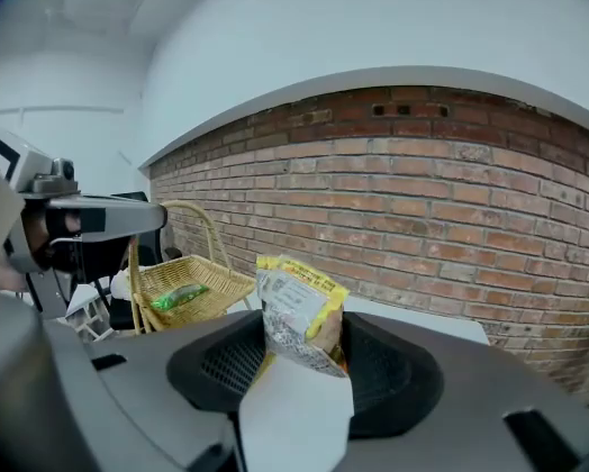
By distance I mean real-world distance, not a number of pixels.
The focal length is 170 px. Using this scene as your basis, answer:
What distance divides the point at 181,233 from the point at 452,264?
1.63 meters

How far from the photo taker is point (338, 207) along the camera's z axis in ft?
1.80

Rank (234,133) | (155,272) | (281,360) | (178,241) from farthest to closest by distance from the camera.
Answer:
(178,241) > (234,133) > (281,360) > (155,272)

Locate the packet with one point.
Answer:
[299,309]

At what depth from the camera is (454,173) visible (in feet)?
1.12

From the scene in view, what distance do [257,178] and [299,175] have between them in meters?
0.21

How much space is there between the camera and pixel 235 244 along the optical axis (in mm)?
877

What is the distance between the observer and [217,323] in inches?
2.96

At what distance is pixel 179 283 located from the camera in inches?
11.54

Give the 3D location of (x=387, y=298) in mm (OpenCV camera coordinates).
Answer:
(313, 215, 515)

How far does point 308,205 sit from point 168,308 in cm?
51.4

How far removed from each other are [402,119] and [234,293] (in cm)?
61.3

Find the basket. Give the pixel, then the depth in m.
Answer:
[190, 275], 0.322 m

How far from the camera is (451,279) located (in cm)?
39.4

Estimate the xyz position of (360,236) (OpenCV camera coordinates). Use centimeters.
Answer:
(21.4, 0.3, 52.9)

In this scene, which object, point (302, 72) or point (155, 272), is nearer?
point (155, 272)

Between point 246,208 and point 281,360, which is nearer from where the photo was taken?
point 281,360

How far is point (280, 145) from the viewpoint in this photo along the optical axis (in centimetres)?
62.0

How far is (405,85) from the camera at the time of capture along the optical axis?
0.35 meters
